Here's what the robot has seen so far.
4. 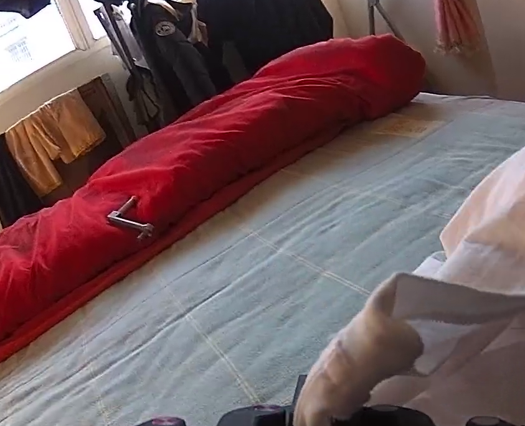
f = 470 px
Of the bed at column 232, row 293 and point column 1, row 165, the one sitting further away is point column 1, row 165.
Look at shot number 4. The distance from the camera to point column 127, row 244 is 0.85 meters.
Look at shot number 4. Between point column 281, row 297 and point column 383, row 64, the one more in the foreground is point column 281, row 297.
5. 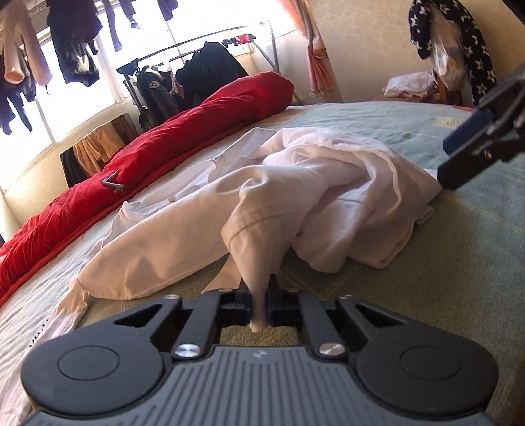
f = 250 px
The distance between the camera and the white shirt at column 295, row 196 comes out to 0.15 meters.
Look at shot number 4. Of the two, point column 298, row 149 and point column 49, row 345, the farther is point column 298, row 149.
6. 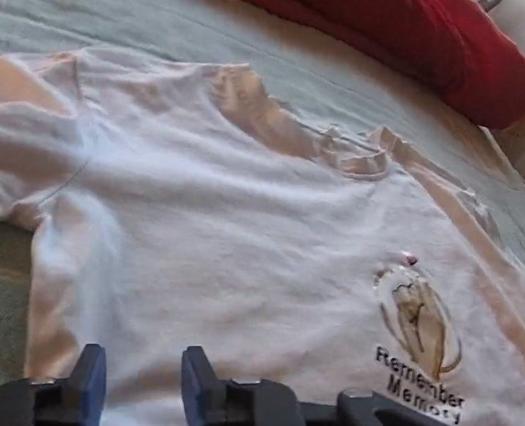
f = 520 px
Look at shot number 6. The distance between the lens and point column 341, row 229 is 0.34 meters.
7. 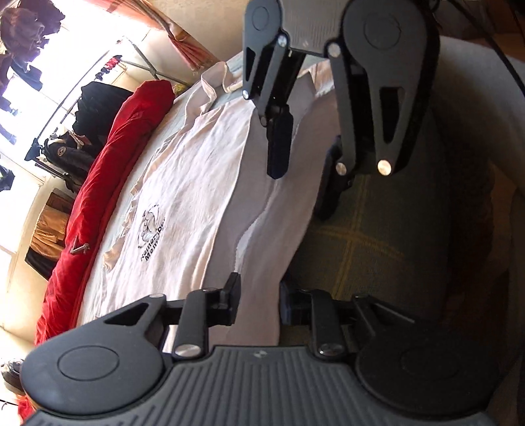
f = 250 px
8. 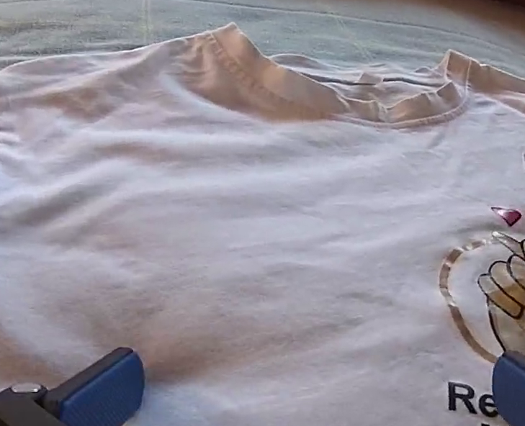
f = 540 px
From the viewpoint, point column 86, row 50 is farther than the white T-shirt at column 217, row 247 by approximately 0.14 meters.
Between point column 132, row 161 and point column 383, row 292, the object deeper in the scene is point column 132, row 161.
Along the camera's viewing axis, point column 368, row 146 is 0.27 meters out.
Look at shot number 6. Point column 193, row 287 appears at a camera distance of 0.23 meters.
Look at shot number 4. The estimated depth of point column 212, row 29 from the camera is 2.30 meters.
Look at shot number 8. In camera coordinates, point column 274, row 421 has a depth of 0.14 meters.
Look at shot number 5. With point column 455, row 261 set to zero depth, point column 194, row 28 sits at 1.87 meters.
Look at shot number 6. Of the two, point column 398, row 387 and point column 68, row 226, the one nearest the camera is point column 68, row 226.
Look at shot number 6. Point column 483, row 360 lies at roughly 0.33 meters from the camera.
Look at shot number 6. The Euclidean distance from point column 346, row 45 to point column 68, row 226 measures 0.65 meters.
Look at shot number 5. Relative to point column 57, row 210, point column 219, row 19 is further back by 1.45 meters.
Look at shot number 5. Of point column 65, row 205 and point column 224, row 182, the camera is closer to point column 224, row 182.
